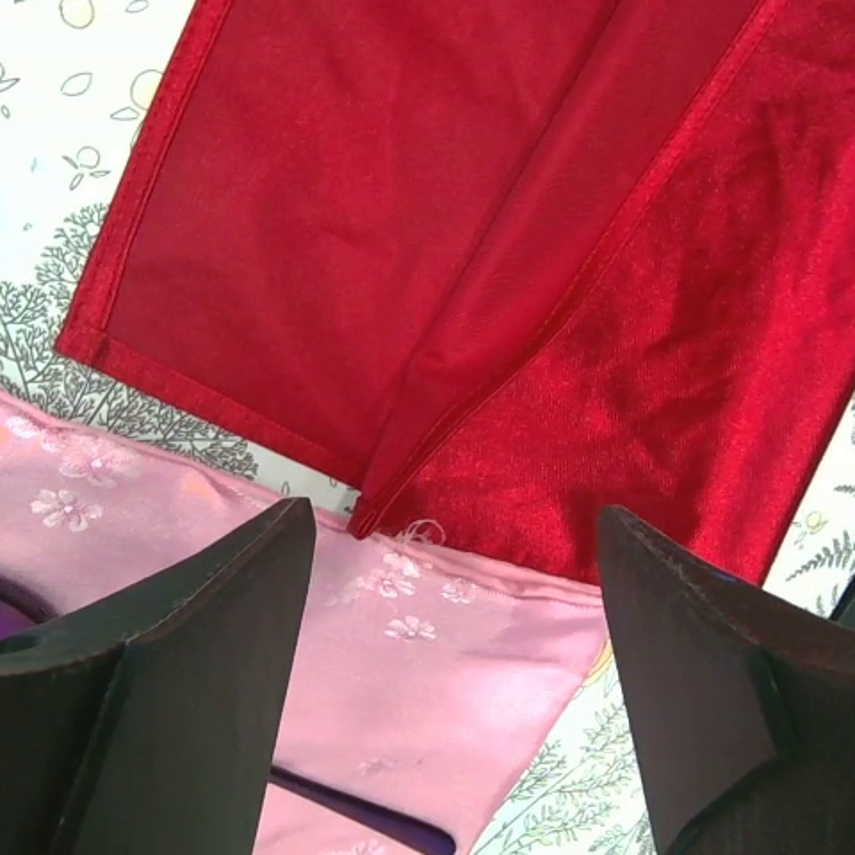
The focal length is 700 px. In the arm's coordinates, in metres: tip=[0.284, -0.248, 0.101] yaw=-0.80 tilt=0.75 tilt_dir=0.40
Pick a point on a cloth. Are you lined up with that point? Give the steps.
Cloth: pixel (569, 342)
Going straight down, the gripper lands at: (375, 445)
Error right in the picture ~ 0.068 m
Error up in the picture ~ 0.031 m
Picture right, in the arm's axes = (cos(yaw), sin(yaw)) = (cos(-0.80), sin(-0.80)) = (0.697, -0.717)
Picture up, in the arm's axes = (-sin(yaw), cos(yaw)) = (0.717, 0.697)
Move = error right * picture right + error up * picture up = 0.068 * (0.697, -0.717) + 0.031 * (0.717, 0.697) = (0.070, -0.027) m
Goal = tip + move = (0.284, -0.248) + (0.070, -0.027) = (0.354, -0.275) m
Length of the move = sqrt(0.070**2 + (-0.027)**2) = 0.075 m
Lined up (within 0.02 m)? 0.075 >= 0.02, so no
